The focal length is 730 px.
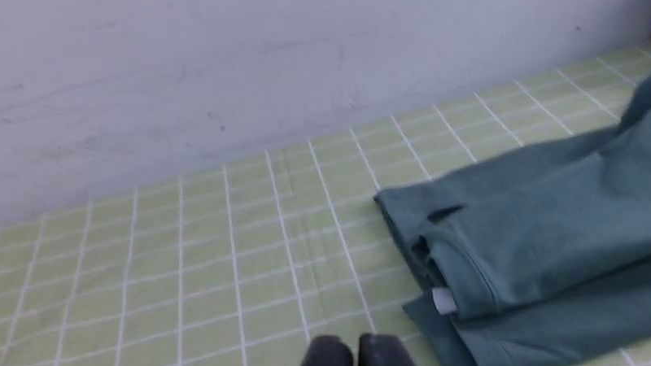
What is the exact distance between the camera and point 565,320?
0.47 m

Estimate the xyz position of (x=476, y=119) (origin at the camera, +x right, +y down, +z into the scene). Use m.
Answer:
(0.159, -0.067, 0.771)

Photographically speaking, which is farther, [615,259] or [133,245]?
[133,245]

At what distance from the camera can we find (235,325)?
565mm

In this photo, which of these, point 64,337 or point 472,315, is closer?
point 472,315

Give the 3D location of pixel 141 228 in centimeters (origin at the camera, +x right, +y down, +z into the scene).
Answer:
(-18.1, 4.5, 72.7)

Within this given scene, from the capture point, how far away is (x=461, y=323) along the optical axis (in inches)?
19.13

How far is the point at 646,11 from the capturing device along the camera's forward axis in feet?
2.69

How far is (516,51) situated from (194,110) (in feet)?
1.18

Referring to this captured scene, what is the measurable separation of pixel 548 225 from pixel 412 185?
16.9cm

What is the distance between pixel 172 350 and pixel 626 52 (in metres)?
0.60

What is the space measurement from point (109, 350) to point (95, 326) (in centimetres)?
3.9

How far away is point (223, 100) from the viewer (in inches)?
30.84

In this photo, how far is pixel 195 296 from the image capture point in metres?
0.61

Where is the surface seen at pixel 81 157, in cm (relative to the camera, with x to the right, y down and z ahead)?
(-25.9, -2.7, 78.8)

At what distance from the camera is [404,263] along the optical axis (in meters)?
0.59

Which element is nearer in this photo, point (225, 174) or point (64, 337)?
point (64, 337)

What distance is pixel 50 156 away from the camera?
781 mm

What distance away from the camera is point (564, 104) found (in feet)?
2.49

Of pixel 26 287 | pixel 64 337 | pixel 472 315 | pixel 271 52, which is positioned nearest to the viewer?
pixel 472 315

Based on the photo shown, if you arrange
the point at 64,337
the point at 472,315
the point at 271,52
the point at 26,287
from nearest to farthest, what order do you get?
1. the point at 472,315
2. the point at 64,337
3. the point at 26,287
4. the point at 271,52

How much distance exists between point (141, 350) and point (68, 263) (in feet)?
0.58

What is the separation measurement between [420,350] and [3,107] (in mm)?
496
